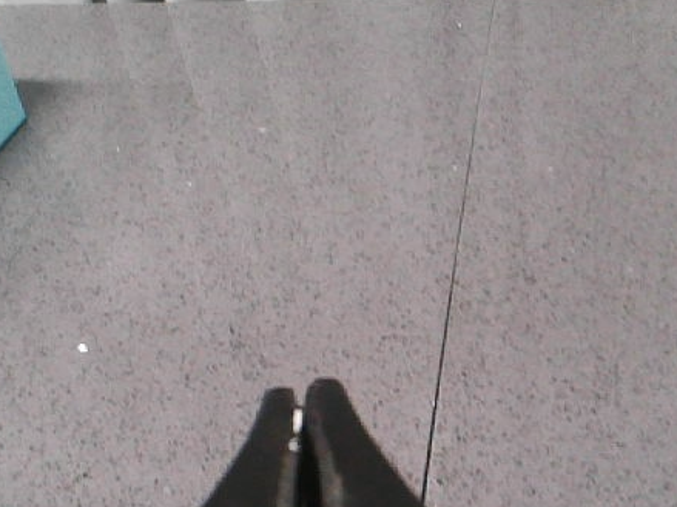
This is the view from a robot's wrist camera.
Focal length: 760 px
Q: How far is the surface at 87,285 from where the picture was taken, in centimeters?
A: Around 46.3 centimeters.
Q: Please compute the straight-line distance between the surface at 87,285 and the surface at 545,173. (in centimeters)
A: Around 29.5 centimeters.
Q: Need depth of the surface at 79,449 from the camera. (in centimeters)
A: Around 38.3 centimeters.
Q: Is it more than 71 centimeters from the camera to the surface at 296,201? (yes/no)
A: No.
